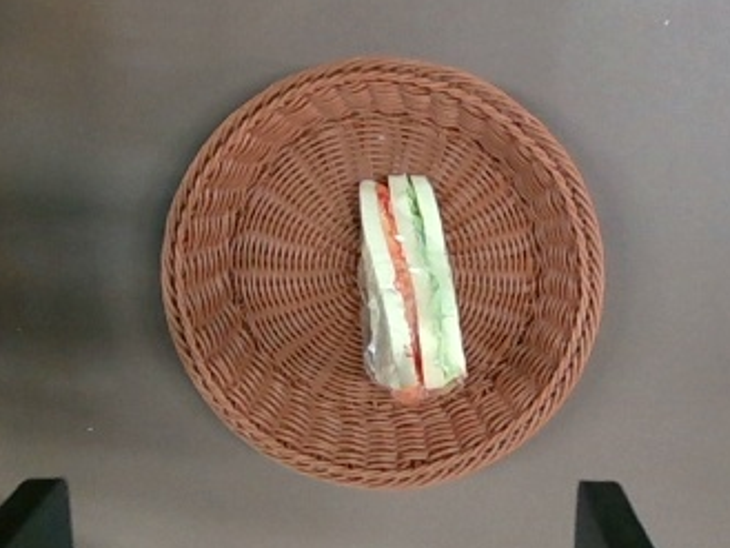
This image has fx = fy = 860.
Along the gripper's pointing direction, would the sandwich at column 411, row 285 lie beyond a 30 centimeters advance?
Yes
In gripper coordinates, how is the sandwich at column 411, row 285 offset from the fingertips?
2.6 centimeters right, 5.6 centimeters down, 38.8 centimeters forward
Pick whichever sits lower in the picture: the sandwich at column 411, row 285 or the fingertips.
The fingertips
